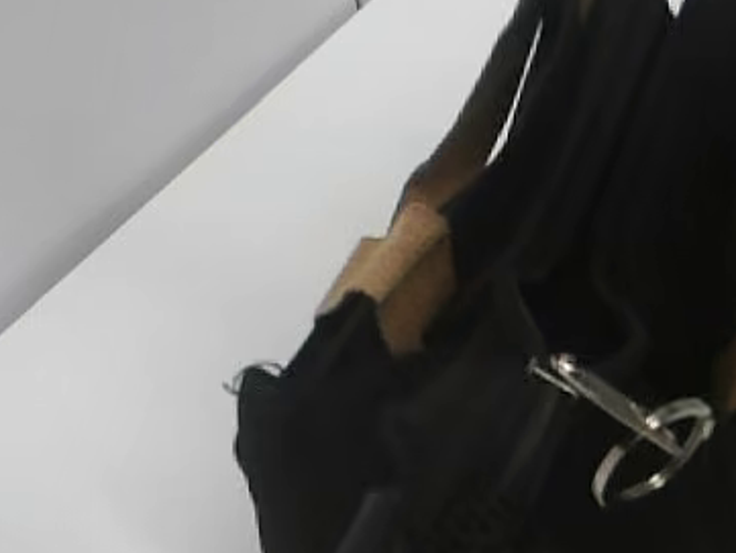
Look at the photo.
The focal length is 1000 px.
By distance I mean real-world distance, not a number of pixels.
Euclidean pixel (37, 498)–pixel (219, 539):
8 cm.
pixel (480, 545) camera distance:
10 cm.
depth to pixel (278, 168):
53 cm.
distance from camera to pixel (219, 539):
40 cm.
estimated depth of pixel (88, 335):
48 cm.
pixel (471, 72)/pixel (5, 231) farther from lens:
Pixel (471, 72).
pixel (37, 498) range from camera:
43 cm.
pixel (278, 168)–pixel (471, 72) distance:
12 cm.
